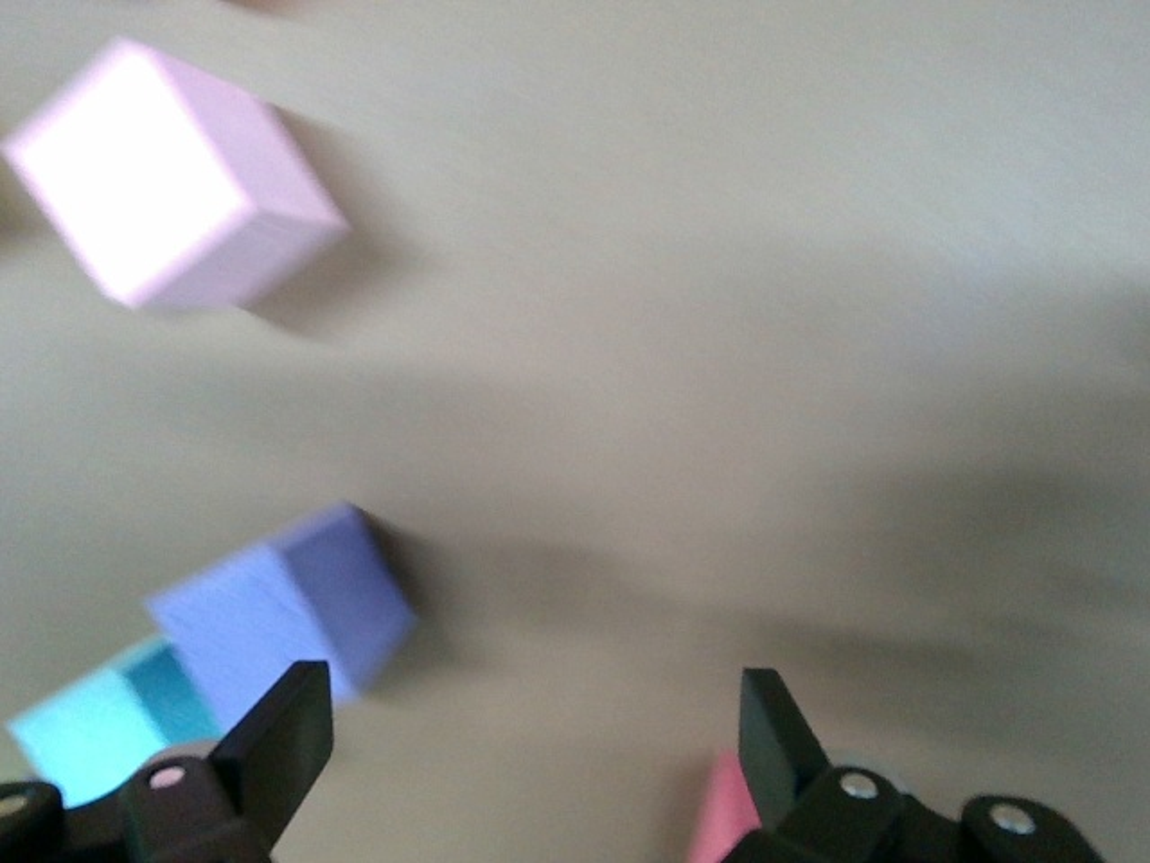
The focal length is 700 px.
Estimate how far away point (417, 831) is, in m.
0.329
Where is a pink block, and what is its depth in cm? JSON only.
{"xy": [169, 178], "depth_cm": 21.7}
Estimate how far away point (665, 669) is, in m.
0.294
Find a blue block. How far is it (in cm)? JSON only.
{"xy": [309, 592], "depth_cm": 24.6}
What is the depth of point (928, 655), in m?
0.276
